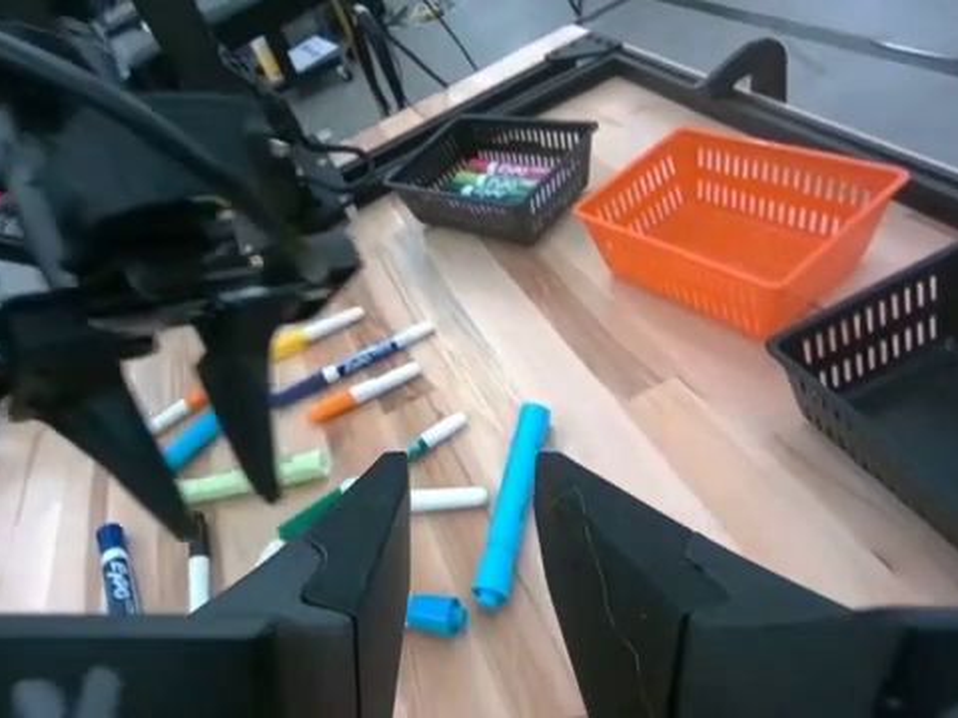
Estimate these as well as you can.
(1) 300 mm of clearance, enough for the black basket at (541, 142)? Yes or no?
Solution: Yes
